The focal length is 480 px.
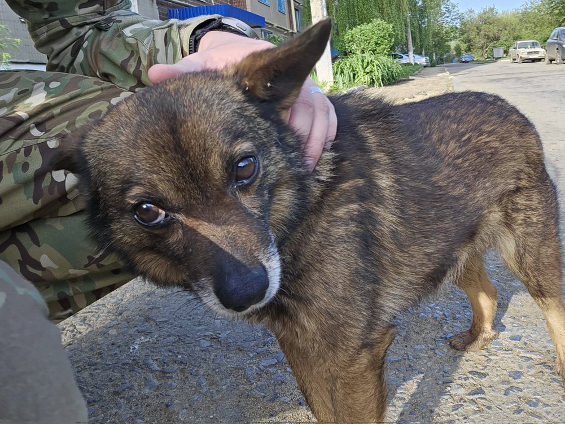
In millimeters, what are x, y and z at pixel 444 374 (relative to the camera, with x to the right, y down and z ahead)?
(888, 892, 2619)

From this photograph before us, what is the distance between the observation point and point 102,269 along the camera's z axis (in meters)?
2.30

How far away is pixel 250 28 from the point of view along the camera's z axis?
288 centimetres

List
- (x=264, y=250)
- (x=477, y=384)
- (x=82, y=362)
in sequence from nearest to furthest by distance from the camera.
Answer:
1. (x=264, y=250)
2. (x=477, y=384)
3. (x=82, y=362)

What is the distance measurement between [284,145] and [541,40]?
2455 inches

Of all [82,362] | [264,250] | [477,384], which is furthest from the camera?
[82,362]

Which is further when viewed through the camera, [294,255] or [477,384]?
[477,384]

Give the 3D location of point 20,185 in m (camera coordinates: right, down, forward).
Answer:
(-1.13, -0.11, 2.05)

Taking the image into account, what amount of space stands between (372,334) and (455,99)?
4.98 ft

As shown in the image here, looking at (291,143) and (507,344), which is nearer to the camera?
(291,143)

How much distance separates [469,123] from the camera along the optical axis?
2.54 m

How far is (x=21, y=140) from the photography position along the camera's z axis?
2.10m

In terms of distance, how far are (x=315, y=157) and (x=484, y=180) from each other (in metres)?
1.05

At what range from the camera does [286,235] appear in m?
1.89

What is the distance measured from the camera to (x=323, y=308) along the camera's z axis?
6.14 feet

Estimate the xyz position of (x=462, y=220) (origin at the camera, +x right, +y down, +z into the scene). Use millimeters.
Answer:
(894, 42, 2371)

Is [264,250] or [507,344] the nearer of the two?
[264,250]

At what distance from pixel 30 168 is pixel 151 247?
2.20 feet

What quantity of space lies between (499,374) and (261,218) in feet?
5.64

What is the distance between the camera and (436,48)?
75.0 metres

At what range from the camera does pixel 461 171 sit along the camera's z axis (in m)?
2.38

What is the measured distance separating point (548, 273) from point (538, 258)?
0.10m

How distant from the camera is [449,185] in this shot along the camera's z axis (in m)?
2.33
